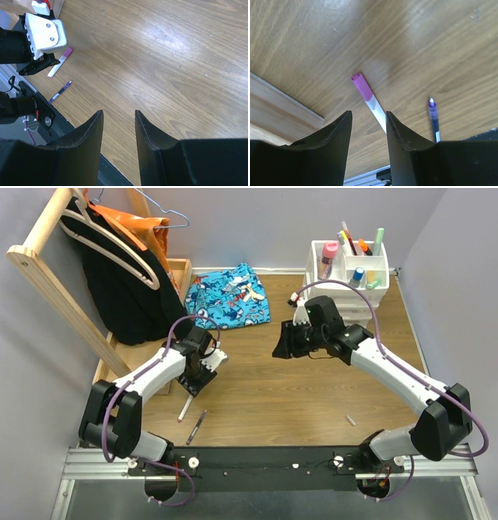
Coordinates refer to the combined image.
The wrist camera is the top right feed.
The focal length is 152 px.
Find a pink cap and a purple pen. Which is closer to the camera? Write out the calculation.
Pink cap: pixel (362, 87), depth: about 15.8 cm
Purple pen: pixel (434, 120), depth: about 18.8 cm
Depths: 15.8 < 18.8
Closer: pink cap
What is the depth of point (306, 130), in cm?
18.0
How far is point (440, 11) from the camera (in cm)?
11.5
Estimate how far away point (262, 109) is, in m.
0.153
